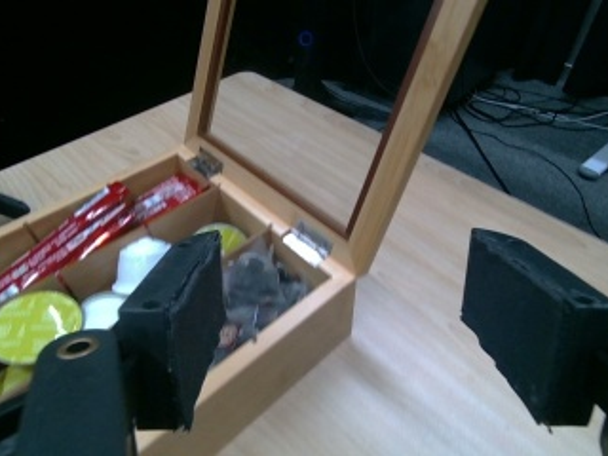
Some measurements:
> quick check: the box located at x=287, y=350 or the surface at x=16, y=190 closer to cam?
box located at x=287, y=350
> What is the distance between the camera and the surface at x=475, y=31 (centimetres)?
152.4
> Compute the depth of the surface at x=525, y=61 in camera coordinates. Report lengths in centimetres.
194.7
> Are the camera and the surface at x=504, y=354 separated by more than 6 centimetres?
yes
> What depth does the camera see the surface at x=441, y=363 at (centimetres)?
31.4
